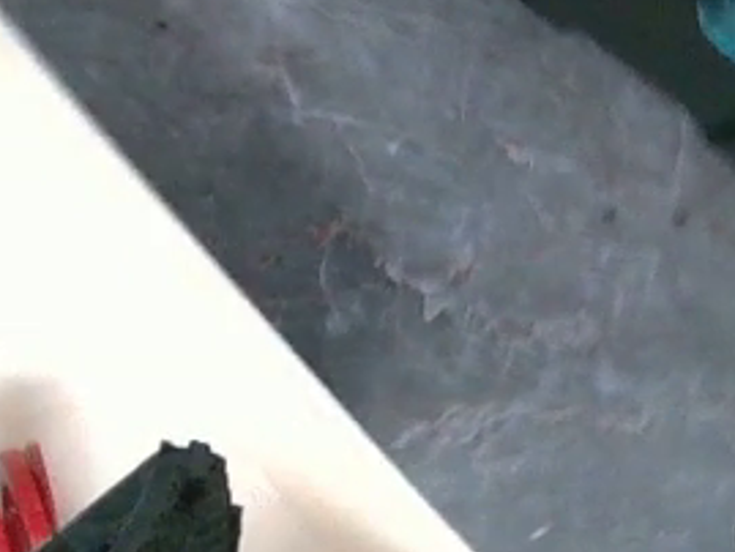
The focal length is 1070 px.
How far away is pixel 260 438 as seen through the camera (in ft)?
0.76

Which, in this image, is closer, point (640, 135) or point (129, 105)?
point (129, 105)

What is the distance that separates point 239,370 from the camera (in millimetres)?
209

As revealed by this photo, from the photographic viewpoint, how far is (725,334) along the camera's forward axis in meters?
0.29

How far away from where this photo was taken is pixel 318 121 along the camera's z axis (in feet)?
0.87

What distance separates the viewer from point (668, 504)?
0.28 m

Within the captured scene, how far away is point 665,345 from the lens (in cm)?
28.7

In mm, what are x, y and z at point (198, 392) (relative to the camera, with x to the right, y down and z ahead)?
(-36, 25, 240)

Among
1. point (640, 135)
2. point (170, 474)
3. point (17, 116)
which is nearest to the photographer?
point (170, 474)

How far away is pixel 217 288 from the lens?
18.5 centimetres

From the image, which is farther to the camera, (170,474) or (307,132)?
(307,132)

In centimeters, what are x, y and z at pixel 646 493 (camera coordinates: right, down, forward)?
(7.3, 5.7, 28.0)

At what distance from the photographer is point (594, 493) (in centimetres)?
27.6

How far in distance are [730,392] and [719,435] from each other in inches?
0.50

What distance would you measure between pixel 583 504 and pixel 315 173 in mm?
108

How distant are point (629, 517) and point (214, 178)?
0.448 feet

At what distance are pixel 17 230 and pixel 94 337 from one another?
0.091 ft
